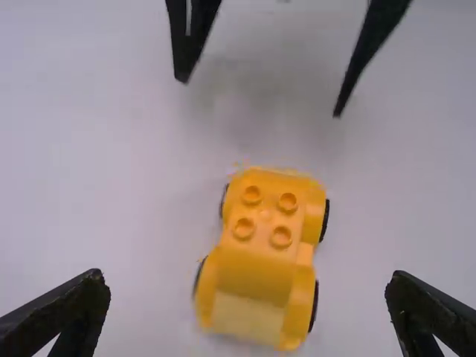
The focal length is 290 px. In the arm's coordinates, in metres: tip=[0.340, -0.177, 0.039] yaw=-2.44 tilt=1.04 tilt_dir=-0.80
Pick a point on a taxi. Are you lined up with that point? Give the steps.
Taxi: at (262, 256)
Going straight down, the gripper lands at: (257, 309)
Gap right in the image ≈ 0.004 m
Gap up in the image ≈ 0.019 m
Image right, in the arm's axes = (cos(yaw), sin(yaw)) = (cos(-2.44), sin(-2.44)) = (-0.764, -0.645)
Image up, in the arm's axes = (-sin(yaw), cos(yaw)) = (0.645, -0.764)
Move = gap right * image right + gap up * image up = 0.004 * (-0.764, -0.645) + 0.019 * (0.645, -0.764) = (0.009, -0.017) m
New position = tip + move = (0.340, -0.177) + (0.009, -0.017) = (0.349, -0.194) m
Distance to move = sqrt(0.009^2 + (-0.017)^2) = 0.019 m
Lined up (within 0.02 m)? 0.019 < 0.02, so yes
